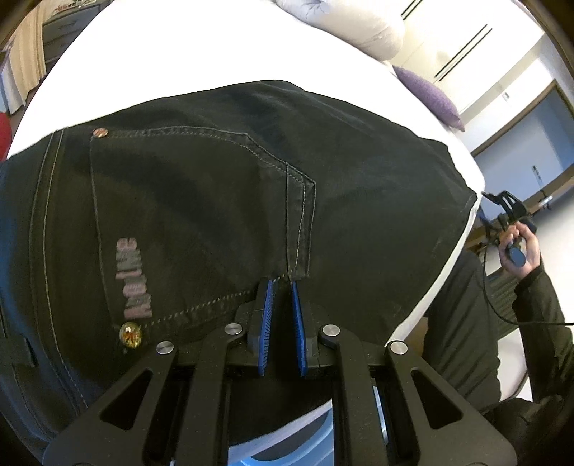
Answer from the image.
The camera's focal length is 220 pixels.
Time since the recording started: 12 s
Prompt: In this image, which is closer: the purple cushion seen at (430,96) or the spot at pixel (306,345)? Return JSON.
Response: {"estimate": "spot at pixel (306,345)"}

Prompt: How much is the distance from the spot at pixel (346,138) to the purple cushion seen at (430,96) in millimeters? Return JSON.
Response: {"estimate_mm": 802}

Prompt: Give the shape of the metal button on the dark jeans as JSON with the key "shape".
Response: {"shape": "round"}

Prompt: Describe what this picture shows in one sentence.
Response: A pair of dark jeans lies spread across a white bed, with the gripper's dark jaws in the foreground and a person at the right holding a dark device with a cable.

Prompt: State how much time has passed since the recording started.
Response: 12 s have passed since the recording started.

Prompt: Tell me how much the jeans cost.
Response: I can't tell the price of the jeans from the photo.

